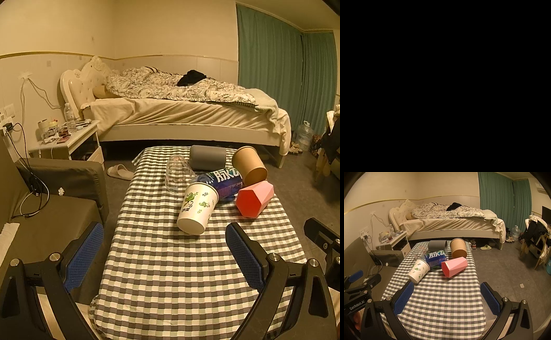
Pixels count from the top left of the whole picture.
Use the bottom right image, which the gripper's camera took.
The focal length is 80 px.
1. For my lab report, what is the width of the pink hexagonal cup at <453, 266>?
approx. 0.058 metres
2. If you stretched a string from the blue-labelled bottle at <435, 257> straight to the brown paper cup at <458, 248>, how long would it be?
approx. 0.113 metres
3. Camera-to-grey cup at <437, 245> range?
approx. 0.426 metres
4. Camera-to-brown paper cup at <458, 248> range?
approx. 0.360 metres
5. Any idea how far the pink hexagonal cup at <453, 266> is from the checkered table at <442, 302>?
approx. 0.134 metres
